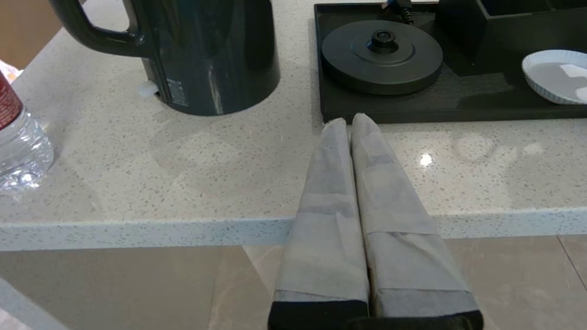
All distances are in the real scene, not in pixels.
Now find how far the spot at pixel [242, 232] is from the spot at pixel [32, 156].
18.9 cm.
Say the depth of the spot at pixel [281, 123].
38.5 cm.
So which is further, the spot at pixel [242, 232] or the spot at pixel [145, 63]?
The spot at pixel [145, 63].
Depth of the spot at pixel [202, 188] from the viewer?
32.9 cm.
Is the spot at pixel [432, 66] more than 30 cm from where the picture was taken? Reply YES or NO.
YES.
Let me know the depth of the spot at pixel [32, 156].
33.3 cm.
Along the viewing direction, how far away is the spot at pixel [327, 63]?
42.9 cm.
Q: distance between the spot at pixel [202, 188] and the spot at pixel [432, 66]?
27.8 cm.
